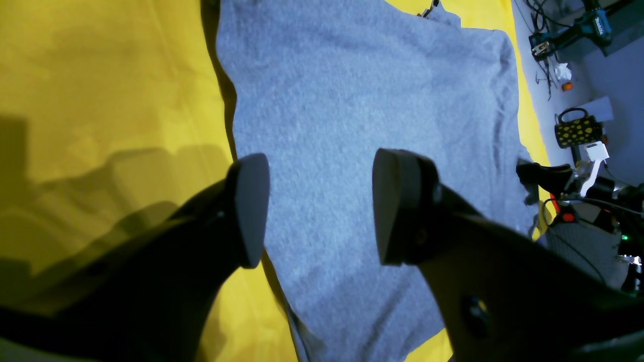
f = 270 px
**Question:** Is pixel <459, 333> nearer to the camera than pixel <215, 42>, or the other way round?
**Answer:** pixel <459, 333>

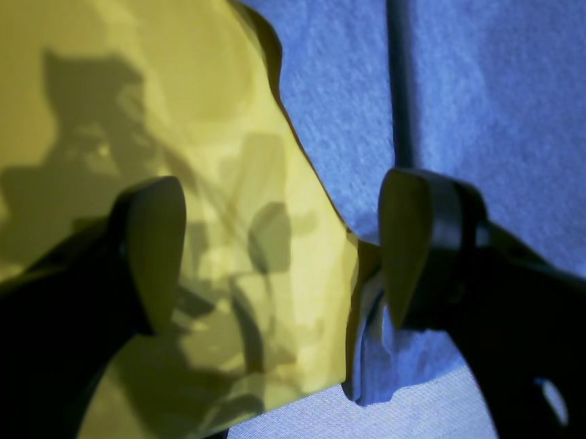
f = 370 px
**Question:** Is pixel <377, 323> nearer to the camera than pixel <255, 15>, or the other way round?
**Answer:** pixel <255, 15>

